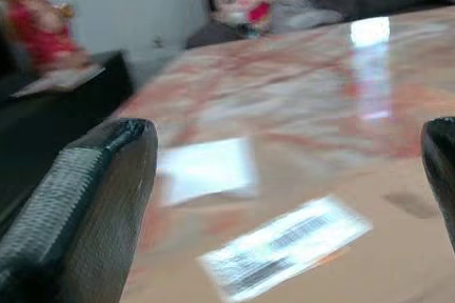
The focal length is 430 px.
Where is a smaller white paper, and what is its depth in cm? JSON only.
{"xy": [211, 168], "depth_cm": 44.4}
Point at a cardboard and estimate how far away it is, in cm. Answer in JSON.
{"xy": [394, 293], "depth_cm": 24.7}
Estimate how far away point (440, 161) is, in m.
0.091
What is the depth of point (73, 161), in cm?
7.0
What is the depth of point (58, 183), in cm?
6.5
